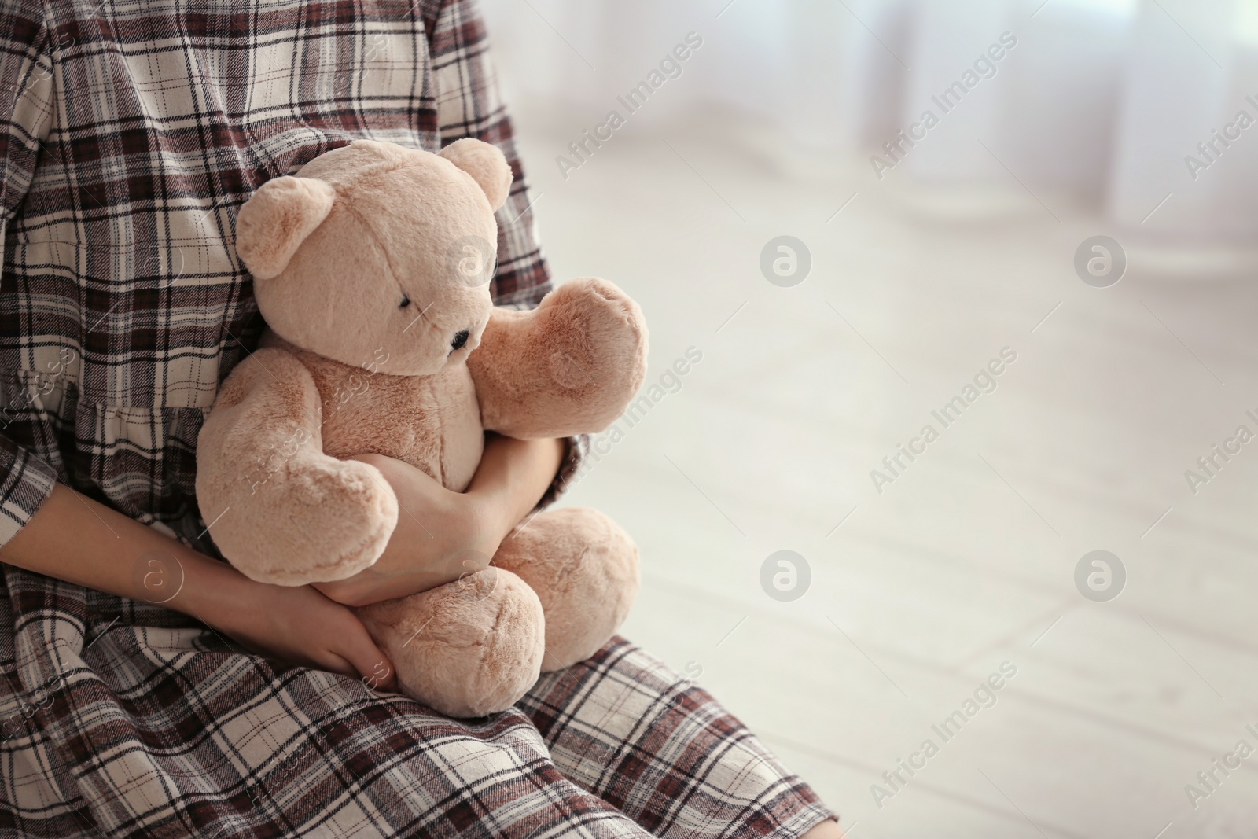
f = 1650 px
Measured across, the beige teddy bear at pixel (423, 406) comes to 25.9 cm.
The scene depth at the beige teddy bear at pixel (423, 406) is 93.6 cm.
